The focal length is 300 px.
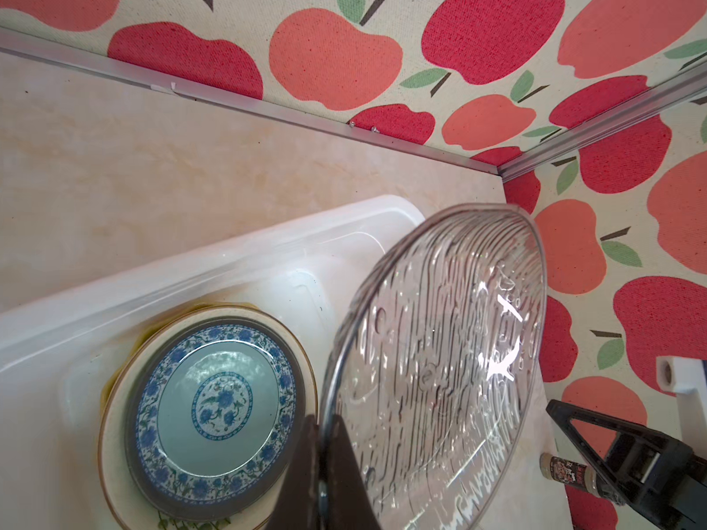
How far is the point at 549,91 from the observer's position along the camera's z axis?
0.535 m

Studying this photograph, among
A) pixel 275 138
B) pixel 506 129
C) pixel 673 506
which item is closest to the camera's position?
pixel 673 506

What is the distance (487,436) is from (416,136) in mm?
529

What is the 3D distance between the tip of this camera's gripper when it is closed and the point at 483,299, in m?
0.106

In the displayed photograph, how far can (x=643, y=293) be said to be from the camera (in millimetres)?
591

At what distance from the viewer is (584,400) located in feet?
2.162

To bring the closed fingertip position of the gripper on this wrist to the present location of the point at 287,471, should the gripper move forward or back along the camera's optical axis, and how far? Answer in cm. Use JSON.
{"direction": "back", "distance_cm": 2.6}

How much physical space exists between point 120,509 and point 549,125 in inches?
32.48

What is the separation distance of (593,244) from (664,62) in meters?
0.289

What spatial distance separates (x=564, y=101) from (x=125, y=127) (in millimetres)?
694

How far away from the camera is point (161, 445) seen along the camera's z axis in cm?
22.6

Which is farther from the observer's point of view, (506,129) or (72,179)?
(506,129)

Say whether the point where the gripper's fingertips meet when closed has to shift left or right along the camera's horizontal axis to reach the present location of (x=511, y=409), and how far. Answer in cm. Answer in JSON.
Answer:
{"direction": "right", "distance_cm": 10.2}

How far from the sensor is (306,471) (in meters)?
0.070

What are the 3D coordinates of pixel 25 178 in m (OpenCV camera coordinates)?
(-0.304, -0.076, 0.242)

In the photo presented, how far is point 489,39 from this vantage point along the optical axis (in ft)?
1.356

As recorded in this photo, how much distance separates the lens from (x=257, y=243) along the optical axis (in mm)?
175

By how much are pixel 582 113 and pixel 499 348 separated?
0.642 m

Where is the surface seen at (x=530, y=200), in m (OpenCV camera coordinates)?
(0.409, -0.142, 0.741)

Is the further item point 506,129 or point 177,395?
point 506,129

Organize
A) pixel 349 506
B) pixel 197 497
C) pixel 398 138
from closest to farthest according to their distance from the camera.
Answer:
pixel 349 506, pixel 197 497, pixel 398 138

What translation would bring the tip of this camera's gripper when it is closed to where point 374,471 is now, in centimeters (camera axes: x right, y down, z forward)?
(1.8, 2.9, 2.7)

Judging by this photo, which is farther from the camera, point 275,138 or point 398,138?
point 398,138

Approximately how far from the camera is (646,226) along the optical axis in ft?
1.931

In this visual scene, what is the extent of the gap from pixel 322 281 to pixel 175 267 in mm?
258

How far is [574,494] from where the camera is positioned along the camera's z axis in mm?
665

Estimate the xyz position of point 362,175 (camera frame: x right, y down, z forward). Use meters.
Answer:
(0.011, -0.135, 0.479)
